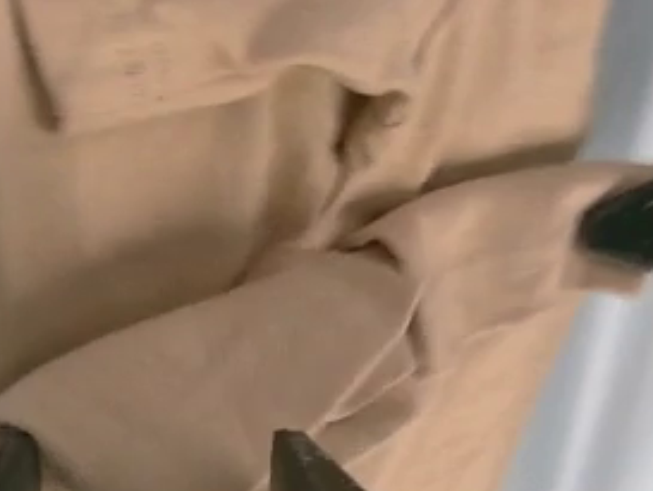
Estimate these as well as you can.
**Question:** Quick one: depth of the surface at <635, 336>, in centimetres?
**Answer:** 47.0

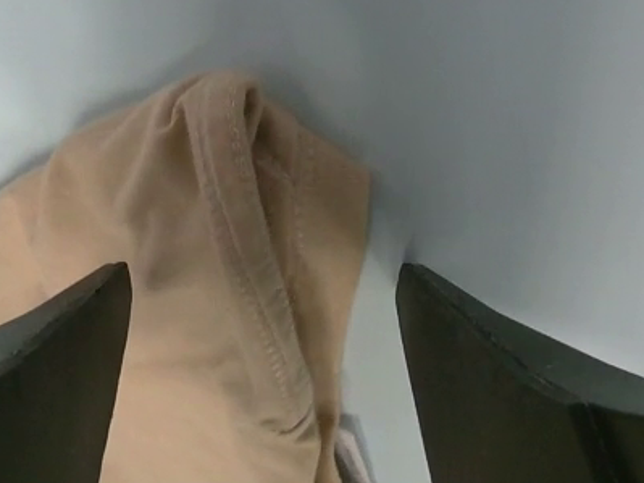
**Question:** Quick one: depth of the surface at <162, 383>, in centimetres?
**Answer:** 17.8

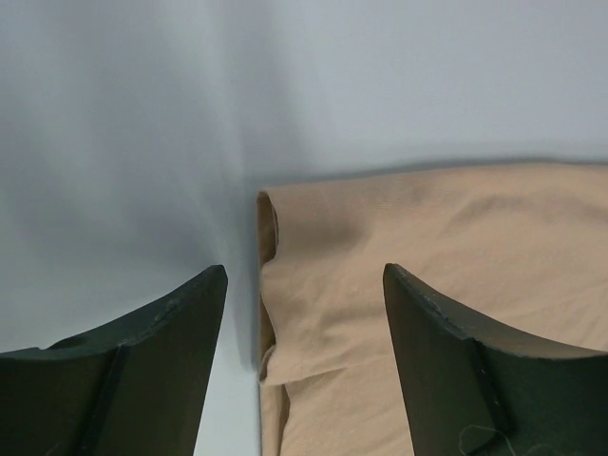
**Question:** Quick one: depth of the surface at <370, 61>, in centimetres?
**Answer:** 15.8

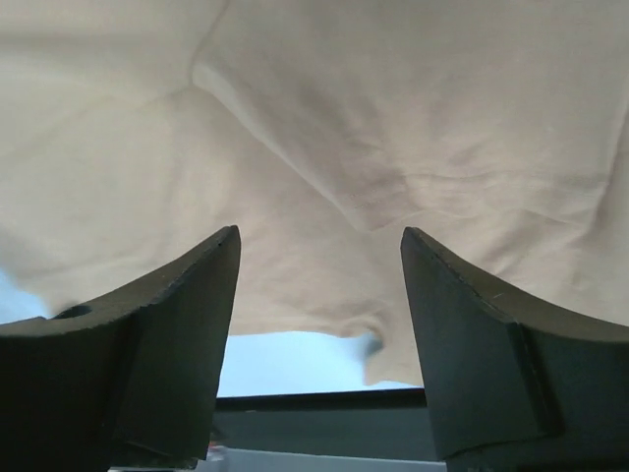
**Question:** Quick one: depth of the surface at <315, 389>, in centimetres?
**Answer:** 36.4

